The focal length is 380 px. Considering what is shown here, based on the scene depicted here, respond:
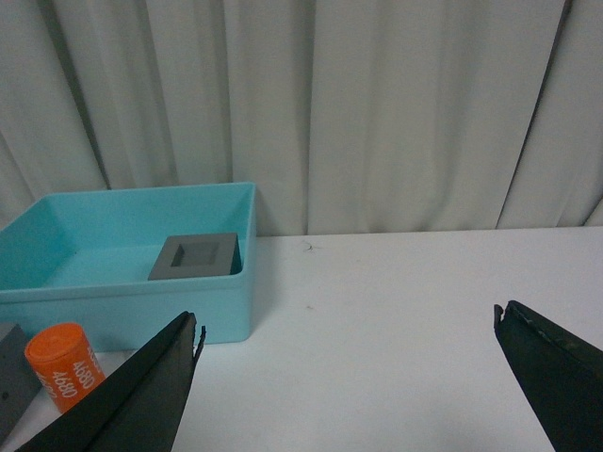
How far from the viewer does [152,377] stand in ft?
0.249

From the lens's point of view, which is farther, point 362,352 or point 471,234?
point 471,234

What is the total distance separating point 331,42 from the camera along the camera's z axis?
0.450 m

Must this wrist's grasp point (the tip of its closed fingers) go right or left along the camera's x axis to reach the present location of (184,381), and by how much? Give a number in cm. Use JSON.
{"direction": "left", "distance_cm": 3.7}

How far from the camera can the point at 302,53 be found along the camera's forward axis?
18.73 inches

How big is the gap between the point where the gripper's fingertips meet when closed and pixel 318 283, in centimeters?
42.0

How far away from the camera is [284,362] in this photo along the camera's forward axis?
15.92 inches

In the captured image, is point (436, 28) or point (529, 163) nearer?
point (436, 28)

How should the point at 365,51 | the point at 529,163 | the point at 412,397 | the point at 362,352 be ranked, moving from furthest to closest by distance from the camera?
the point at 529,163
the point at 365,51
the point at 362,352
the point at 412,397

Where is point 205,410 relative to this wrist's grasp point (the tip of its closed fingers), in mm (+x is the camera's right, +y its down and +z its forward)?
(-100, 150, 257)

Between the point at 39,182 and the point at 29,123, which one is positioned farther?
the point at 39,182

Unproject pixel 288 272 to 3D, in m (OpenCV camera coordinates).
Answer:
(-0.019, 0.060, 0.539)

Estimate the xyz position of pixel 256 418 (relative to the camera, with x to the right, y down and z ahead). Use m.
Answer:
(-0.043, 0.176, 0.349)

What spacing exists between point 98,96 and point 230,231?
0.262 meters

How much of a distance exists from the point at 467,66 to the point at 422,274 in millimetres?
283

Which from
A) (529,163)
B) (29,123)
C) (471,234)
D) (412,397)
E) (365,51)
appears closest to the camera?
(412,397)

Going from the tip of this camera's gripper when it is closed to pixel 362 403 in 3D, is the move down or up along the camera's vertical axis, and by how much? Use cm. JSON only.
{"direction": "down", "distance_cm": 14.5}

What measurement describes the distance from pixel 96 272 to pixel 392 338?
42.7cm

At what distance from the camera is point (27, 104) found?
49.3cm

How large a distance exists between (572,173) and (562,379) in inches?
23.81

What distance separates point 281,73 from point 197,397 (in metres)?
0.394

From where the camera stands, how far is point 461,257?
22.15 inches

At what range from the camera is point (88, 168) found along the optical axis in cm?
55.2

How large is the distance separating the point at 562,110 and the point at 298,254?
1.363ft

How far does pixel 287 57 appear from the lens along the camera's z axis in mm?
475

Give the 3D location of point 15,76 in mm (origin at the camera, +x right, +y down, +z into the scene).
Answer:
(-364, -196, 472)

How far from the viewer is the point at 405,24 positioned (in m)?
0.456
